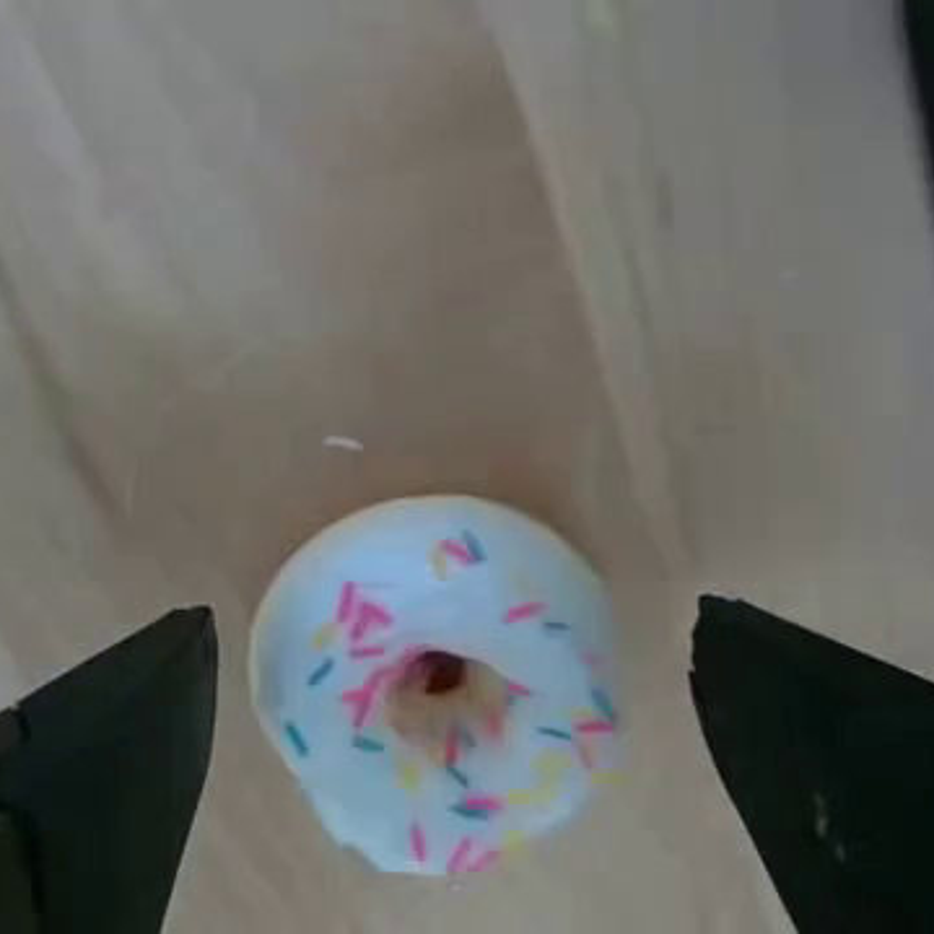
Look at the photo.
Question: How much space is there between your fingertips and the pale pink sprinkled tiny donut seen at (437, 688), in centimetres? Format: JSON
Answer: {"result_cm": 1.0}

